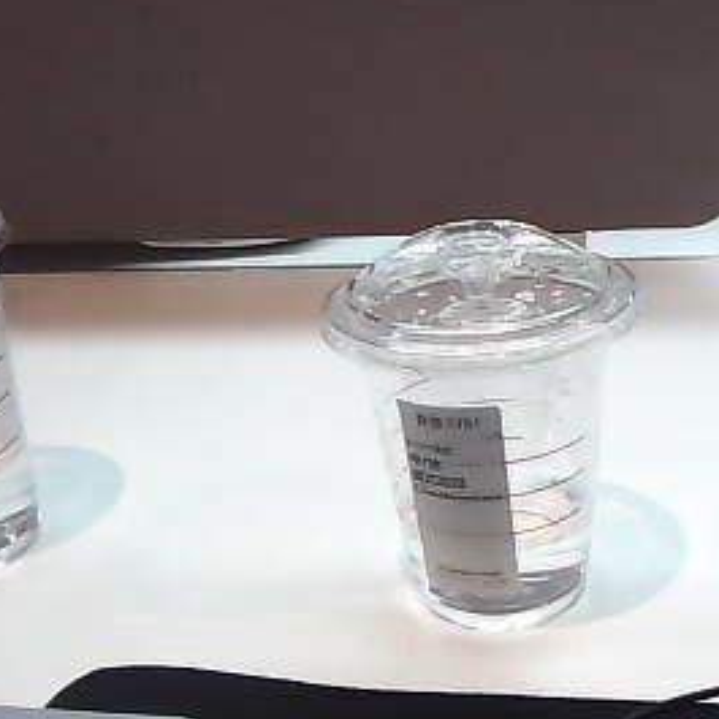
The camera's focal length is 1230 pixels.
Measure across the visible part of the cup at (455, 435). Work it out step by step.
Real size ≈ 12.4 cm
Edge pixels: (425, 600), (496, 221)
Apparent size = √((496 − 425)² + (600 − 221)²) = 386 px
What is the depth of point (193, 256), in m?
0.777
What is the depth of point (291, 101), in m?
0.674
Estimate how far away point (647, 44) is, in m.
0.635
